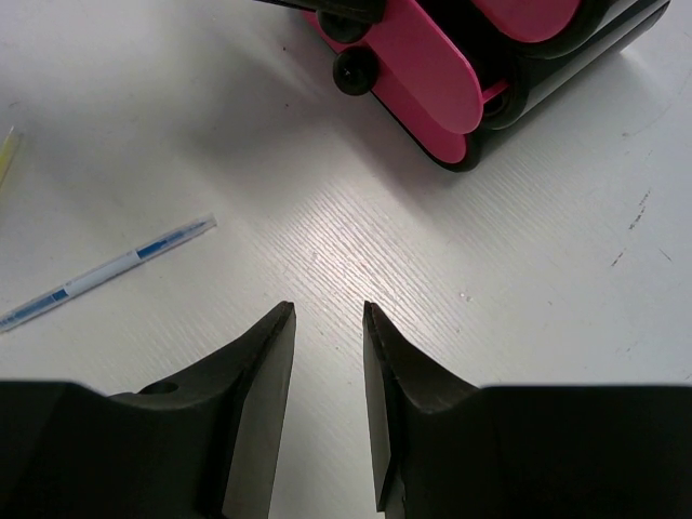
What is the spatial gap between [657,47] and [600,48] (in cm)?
15.7

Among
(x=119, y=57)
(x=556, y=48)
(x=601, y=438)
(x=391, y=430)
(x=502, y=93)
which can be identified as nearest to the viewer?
(x=601, y=438)

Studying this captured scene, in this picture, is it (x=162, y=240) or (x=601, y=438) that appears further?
(x=162, y=240)

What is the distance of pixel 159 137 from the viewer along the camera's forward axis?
294mm

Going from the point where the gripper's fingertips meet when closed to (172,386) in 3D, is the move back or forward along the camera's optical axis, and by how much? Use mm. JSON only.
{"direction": "back", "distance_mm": 73}

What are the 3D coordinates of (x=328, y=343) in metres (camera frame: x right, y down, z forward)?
(-0.012, 0.050, 0.273)

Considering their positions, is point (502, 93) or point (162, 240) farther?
point (162, 240)

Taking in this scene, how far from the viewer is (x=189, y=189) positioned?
0.288 metres

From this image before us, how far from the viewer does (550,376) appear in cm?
27.8

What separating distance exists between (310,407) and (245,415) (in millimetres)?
194

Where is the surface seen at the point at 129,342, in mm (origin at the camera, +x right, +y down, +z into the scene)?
(-136, 48, 264)

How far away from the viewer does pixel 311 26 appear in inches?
12.49

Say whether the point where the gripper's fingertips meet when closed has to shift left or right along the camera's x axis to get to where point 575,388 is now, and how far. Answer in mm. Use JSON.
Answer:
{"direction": "right", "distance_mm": 25}

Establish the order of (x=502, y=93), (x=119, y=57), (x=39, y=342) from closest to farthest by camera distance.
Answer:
(x=502, y=93) → (x=39, y=342) → (x=119, y=57)

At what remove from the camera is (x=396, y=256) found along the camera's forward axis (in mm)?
288

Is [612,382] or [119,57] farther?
[119,57]

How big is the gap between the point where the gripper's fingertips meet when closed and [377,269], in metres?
0.140

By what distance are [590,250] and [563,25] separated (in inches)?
7.19

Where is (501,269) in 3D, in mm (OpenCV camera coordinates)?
(107, 3, 292)

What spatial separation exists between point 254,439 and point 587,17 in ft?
0.598

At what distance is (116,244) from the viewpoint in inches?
10.86

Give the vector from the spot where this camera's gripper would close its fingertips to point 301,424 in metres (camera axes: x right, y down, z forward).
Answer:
(-0.022, 0.082, 0.112)

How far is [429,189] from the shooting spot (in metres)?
0.300

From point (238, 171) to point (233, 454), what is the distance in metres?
0.249

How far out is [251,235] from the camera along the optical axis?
11.19 inches

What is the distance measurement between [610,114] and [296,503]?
0.357 meters

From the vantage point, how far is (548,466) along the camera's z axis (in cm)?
3.0
